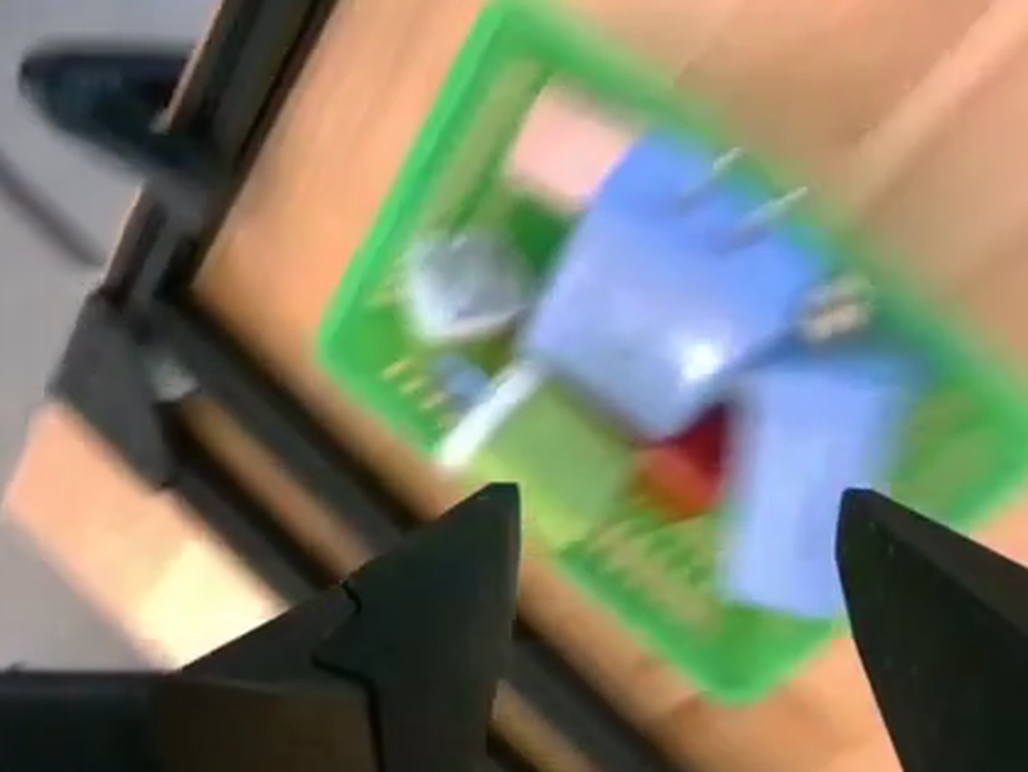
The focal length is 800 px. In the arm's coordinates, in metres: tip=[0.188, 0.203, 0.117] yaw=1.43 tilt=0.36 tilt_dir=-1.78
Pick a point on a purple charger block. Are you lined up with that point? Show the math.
Purple charger block: at (822, 406)
Going straight down, the gripper lands at: (750, 395)
Offset right in the image ≈ 0.014 m
Offset up in the image ≈ 0.000 m
Image right, in the arm's axes = (cos(yaw), sin(yaw)) = (cos(1.43), sin(1.43)) = (0.140, 0.990)
Image up, in the arm's axes = (-sin(yaw), cos(yaw)) = (-0.990, 0.140)
Move = offset right × image right + offset up × image up = 0.014 × (0.140, 0.990) + 0.000 × (-0.990, 0.140) = (0.002, 0.014) m
Target = tip + move = (0.188, 0.203) + (0.002, 0.014) = (0.190, 0.217) m
Distance to move = √(0.002² + 0.014²) = 0.014 m
Lined up (within 0.02 m)? 0.014 < 0.02, so yes
